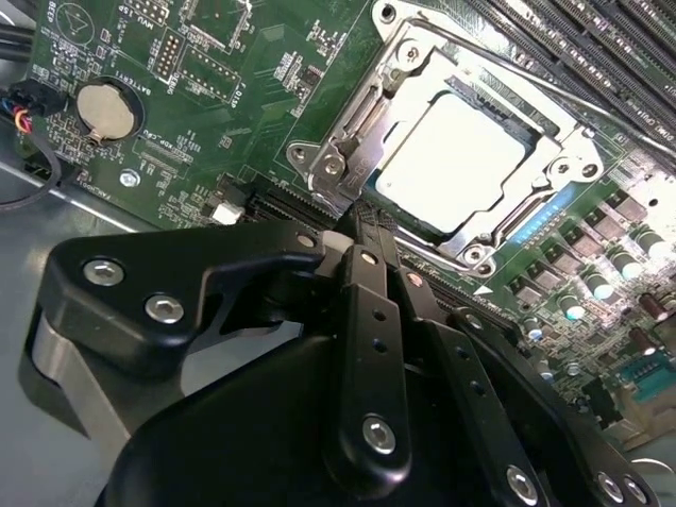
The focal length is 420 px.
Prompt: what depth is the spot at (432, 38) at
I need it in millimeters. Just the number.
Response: 132

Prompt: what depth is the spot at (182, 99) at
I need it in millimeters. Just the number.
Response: 150

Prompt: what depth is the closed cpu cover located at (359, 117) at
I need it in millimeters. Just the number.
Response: 144

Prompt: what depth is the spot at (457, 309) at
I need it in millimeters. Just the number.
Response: 122

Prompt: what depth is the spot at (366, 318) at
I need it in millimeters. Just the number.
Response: 89

